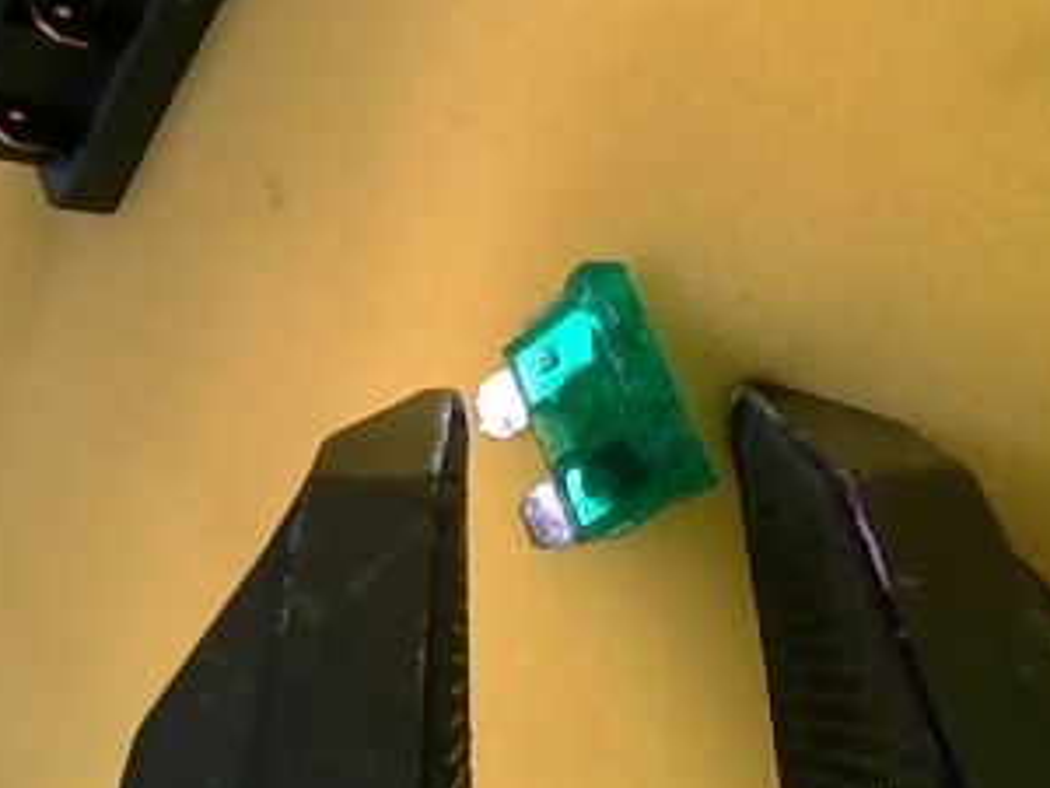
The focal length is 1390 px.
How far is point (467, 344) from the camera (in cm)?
11.9
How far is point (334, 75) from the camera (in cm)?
13.3
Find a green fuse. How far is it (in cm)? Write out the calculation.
Location: (603, 411)
Edges: (541, 311), (633, 531)
Apparent size = √((633 − 541)² + (531 − 311)²) = 238 px
Actual size ≈ 1.7 cm
Distance from the camera = focal length × actual size ÷ apparent size = 1390 × 1.7 ÷ 238 = 9.9 cm
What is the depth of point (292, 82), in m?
0.138
